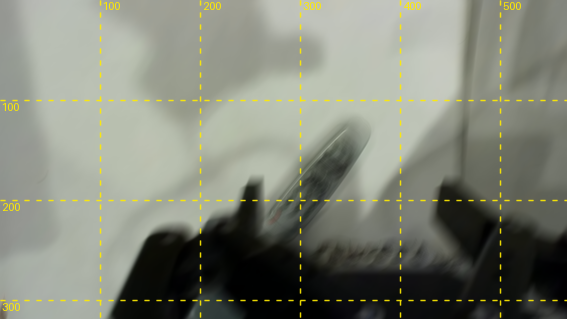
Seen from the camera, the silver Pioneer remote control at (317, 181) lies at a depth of 39.5 centimeters.
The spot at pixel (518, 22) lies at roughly 40.0 centimeters from the camera.
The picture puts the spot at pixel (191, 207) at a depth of 40.0 centimeters.
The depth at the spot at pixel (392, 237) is 43.9 centimeters.
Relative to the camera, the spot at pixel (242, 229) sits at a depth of 11.3 centimeters.
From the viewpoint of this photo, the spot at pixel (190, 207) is 40.0 centimeters away.
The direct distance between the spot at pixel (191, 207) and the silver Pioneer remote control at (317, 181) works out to 15.8 centimeters.
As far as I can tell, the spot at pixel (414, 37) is 41.1 centimeters from the camera.
